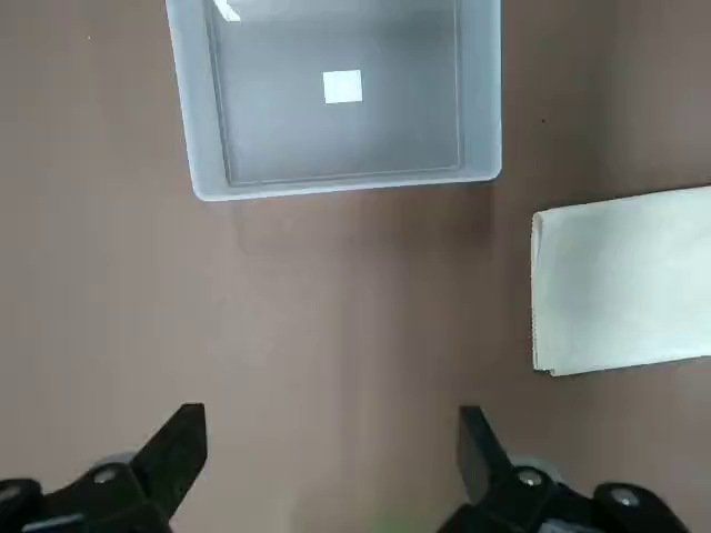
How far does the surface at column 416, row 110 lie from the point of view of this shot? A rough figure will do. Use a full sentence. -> The surface at column 416, row 110 is at a depth of 536 millimetres.
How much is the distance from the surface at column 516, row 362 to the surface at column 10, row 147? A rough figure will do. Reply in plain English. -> Straight-line distance, the surface at column 516, row 362 to the surface at column 10, row 147: 710 millimetres.
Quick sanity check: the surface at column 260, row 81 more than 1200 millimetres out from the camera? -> No.
